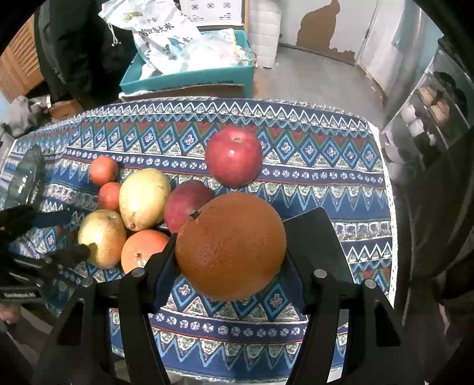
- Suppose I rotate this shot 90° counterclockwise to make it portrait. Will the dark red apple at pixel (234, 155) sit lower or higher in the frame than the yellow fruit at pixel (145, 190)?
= higher
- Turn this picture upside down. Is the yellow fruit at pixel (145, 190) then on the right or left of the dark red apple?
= right
